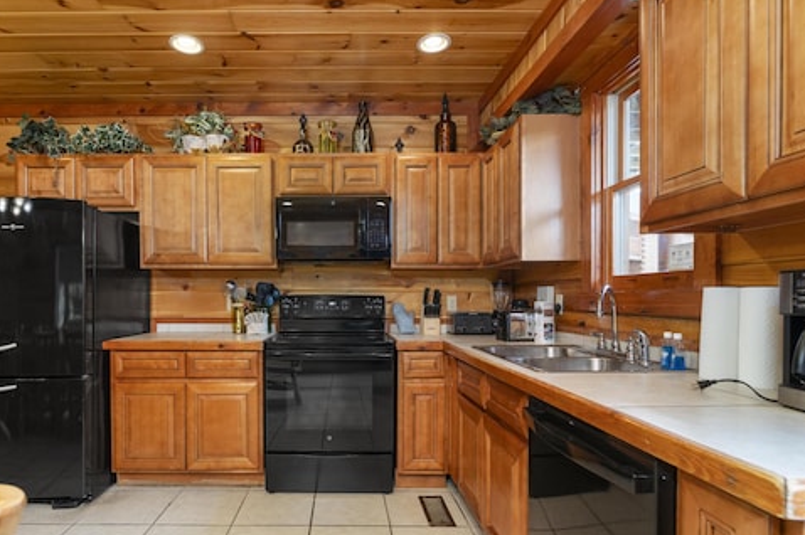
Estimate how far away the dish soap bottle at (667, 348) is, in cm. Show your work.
Endpoints: (669, 331), (666, 370)
Real size ≈ 14.0 cm
Size in pixels = √((669 - 666)² + (370 - 331)²) = 39 px
Focal length ≈ 480 px
Depth = focal length · real size / size in pixels = 480 · 14.0 / 39 = 172.3 cm
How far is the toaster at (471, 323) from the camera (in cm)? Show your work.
Endpoints: (451, 323), (496, 323)
Real size ≈ 29.2 cm
Size in pixels = 496 - 451 = 45 px
Depth = focal length · real size / size in pixels = 480 · 29.2 / 45 = 311.5 cm
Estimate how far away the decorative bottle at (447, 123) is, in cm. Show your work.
Endpoints: (445, 94), (445, 153)
Real size ≈ 39.2 cm
Size in pixels = 153 - 94 = 59 px
Depth = focal length · real size / size in pixels = 480 · 39.2 / 59 = 318.9 cm
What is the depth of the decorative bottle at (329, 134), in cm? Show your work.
Endpoints: (327, 119), (327, 153)
Real size ≈ 23.0 cm
Size in pixels = 153 - 119 = 34 px
Depth = focal length · real size / size in pixels = 480 · 23.0 / 34 = 324.7 cm
